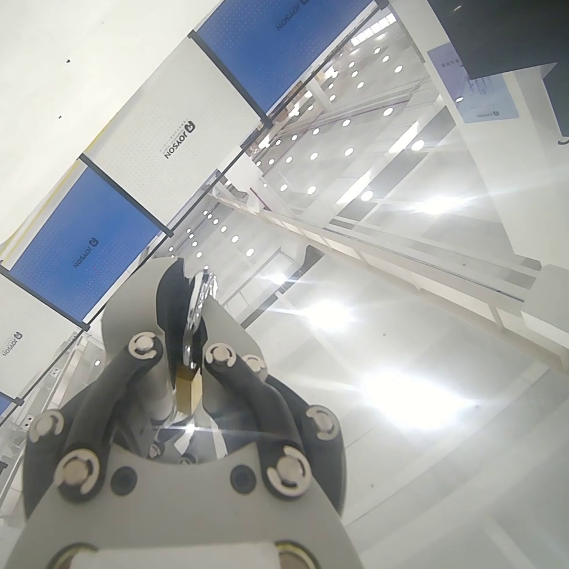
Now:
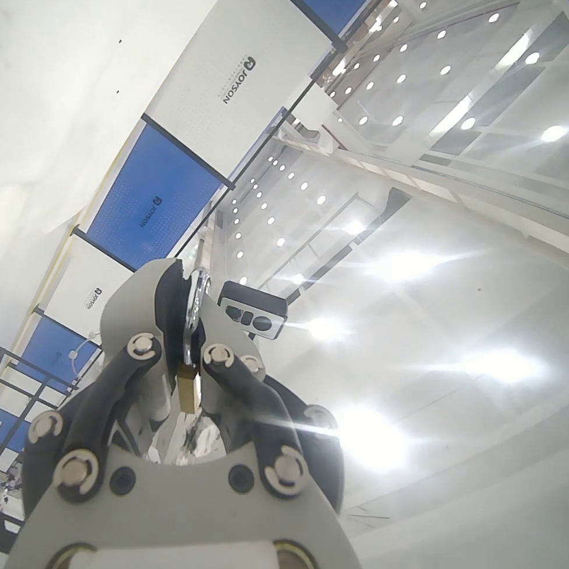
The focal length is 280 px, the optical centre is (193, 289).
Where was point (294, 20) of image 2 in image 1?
[229, 96]
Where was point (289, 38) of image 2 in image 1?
[224, 110]
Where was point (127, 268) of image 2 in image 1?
[54, 310]
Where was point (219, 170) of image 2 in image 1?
[159, 217]
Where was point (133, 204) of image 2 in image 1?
[67, 244]
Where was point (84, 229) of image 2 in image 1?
[8, 266]
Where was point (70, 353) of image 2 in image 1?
out of view
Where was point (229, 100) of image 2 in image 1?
[170, 156]
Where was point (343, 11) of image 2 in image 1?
[270, 94]
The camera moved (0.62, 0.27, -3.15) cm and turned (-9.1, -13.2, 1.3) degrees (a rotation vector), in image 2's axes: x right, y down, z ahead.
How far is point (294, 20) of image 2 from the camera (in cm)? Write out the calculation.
Match in image 1: (229, 96)
Lens distortion: too large to triangulate
Depth ≈ 209.4 cm
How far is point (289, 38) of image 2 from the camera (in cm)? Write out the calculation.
Match in image 1: (224, 110)
Lens distortion: too large to triangulate
Depth ≈ 216.1 cm
